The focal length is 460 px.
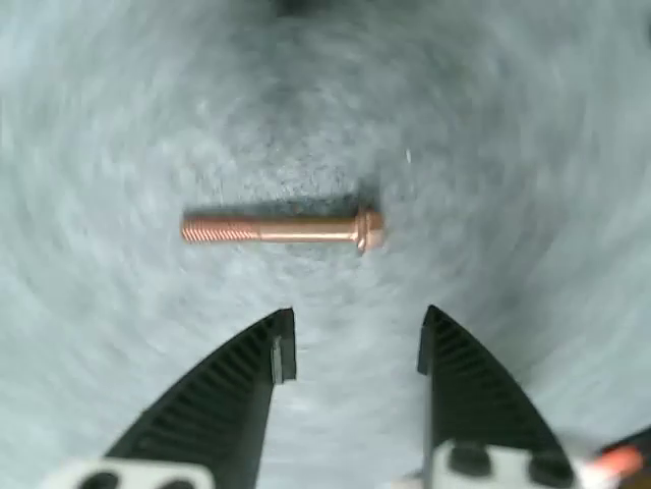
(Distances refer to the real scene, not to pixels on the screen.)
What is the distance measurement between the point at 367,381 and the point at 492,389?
0.132 m

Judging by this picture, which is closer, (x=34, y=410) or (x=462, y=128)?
(x=462, y=128)

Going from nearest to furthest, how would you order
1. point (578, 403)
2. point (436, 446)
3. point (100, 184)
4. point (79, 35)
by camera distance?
point (436, 446), point (79, 35), point (100, 184), point (578, 403)

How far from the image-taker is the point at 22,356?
0.665 feet

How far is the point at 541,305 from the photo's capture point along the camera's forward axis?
0.206m

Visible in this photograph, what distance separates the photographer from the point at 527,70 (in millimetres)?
157

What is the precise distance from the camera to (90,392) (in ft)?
0.702

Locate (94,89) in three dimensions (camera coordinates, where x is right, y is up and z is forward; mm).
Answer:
(-77, 52, 153)

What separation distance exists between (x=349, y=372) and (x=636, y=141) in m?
0.150

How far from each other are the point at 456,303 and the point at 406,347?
1.24 inches

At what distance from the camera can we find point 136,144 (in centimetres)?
16.2

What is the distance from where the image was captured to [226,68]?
0.152m

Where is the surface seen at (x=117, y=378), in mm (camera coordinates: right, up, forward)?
(-95, -61, 211)

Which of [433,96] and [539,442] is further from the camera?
[433,96]

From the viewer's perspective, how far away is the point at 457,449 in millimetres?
78

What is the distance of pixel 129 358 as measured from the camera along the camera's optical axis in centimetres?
20.6

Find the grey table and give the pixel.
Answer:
(529,153)

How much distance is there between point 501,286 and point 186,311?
13.6 cm
